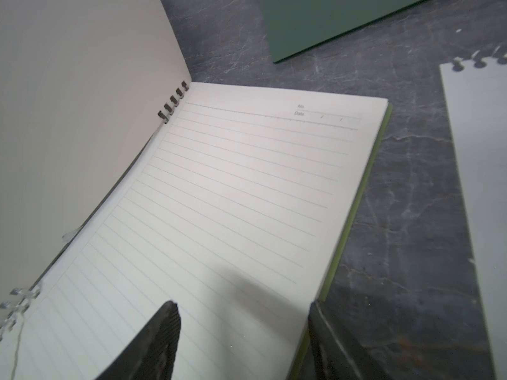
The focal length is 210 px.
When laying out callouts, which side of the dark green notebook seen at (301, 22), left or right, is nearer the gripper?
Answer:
left
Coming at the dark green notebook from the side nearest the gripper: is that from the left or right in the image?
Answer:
left
